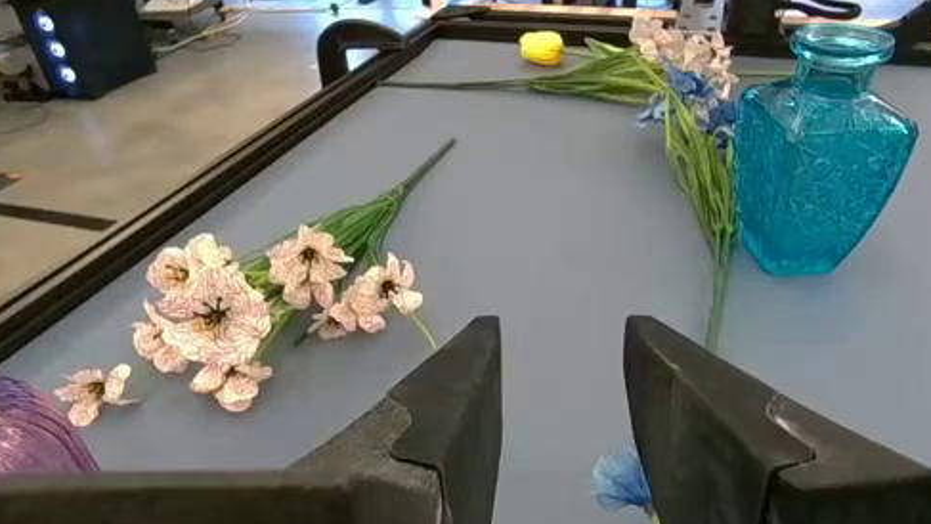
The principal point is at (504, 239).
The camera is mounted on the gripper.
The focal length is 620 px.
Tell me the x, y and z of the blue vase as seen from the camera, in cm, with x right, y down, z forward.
[15.4, -5.0, 29.7]
